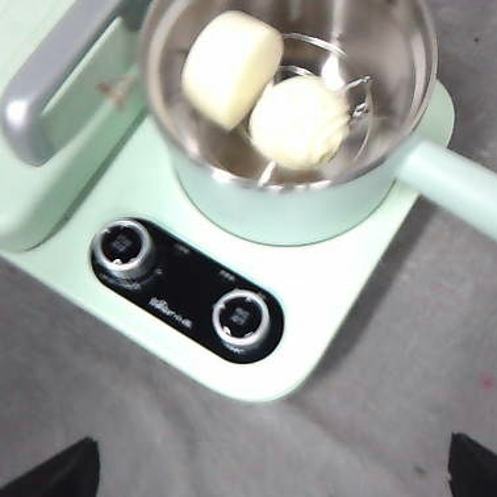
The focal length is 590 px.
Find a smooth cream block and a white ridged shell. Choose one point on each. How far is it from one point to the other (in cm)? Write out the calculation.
Smooth cream block: at (233, 67), depth ~ 32.6 cm
White ridged shell: at (299, 121), depth ~ 32.5 cm
Offset in the image plane ~ 4.7 cm
Depth offset = 32.6 - 32.5 = 0.1 cm
Straight-line distance = sqrt(offset in the image plane**2 + depth offset**2) = sqrt(4.7**2 + 0.1**2) = 4.7 cm
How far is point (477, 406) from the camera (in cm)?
40.7
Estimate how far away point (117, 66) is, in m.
0.369
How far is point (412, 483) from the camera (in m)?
0.395
